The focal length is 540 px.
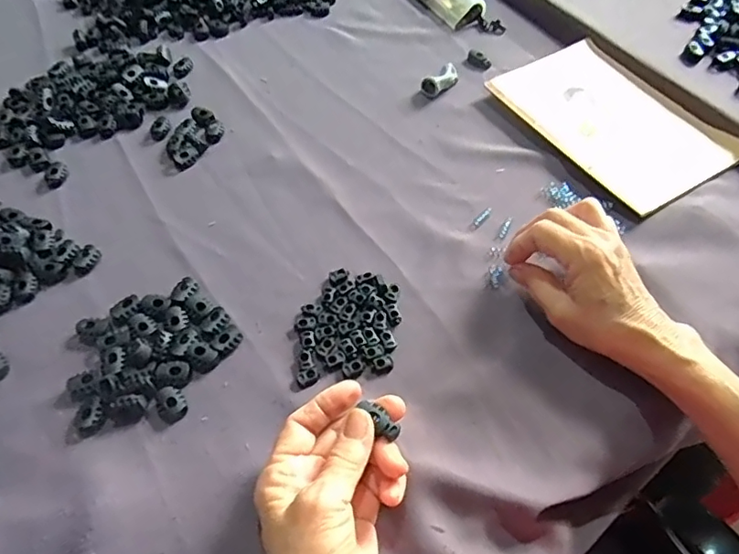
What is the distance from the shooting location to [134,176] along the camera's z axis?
49.2cm

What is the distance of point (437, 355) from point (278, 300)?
0.127 metres

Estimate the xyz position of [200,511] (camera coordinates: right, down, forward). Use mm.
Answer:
(-97, 136, 319)

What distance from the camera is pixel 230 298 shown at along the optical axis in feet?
1.351

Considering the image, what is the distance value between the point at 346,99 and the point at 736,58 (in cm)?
39.7

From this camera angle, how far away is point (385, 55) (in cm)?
59.6

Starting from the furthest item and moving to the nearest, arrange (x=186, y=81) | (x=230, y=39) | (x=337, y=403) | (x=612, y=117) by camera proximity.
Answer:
(x=230, y=39), (x=186, y=81), (x=612, y=117), (x=337, y=403)

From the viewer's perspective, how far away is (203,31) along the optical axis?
0.622 meters

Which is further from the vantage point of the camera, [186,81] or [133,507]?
[186,81]

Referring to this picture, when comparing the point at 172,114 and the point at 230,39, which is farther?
the point at 230,39

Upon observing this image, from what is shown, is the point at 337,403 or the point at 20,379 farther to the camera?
the point at 20,379

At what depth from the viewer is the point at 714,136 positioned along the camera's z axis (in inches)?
18.90

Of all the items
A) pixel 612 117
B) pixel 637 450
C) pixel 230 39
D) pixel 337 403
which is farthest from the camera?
pixel 230 39

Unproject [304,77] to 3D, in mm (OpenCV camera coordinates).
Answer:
(-68, -211, 576)

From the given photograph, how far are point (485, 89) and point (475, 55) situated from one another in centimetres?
6.5

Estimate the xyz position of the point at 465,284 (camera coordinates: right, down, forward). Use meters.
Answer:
(0.075, 0.006, 0.416)

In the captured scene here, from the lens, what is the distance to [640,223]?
43.3 centimetres

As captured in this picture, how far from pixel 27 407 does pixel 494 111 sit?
0.455m

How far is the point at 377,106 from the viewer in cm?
54.4

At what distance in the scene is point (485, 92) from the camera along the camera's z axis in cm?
54.0

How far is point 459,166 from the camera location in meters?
0.489

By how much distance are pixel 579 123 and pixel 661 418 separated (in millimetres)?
285

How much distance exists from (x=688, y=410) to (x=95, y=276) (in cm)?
43.4
